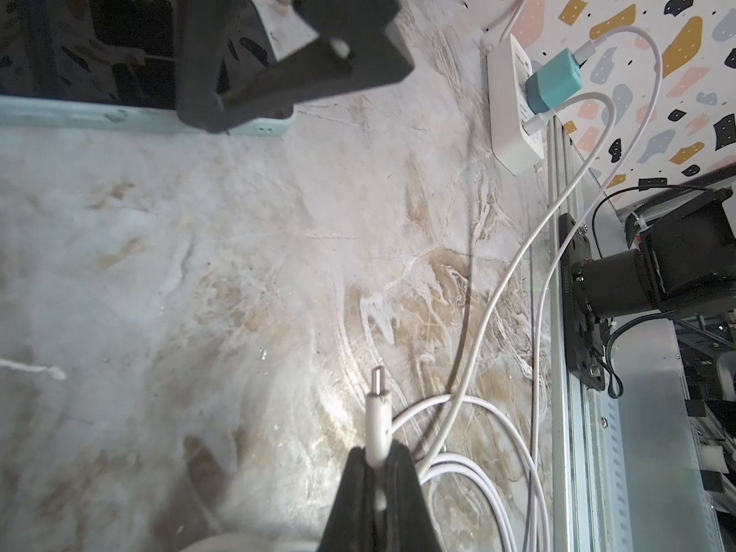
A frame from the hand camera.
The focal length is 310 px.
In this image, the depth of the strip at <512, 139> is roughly 0.310 m.
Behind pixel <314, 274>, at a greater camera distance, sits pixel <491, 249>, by 0.115 m.
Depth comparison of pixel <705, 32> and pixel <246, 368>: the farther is pixel <705, 32>.
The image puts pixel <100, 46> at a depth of 0.119 m.
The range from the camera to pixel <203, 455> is 0.109 m.
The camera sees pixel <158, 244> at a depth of 0.120 m.
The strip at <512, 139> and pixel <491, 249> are 0.119 m apart.
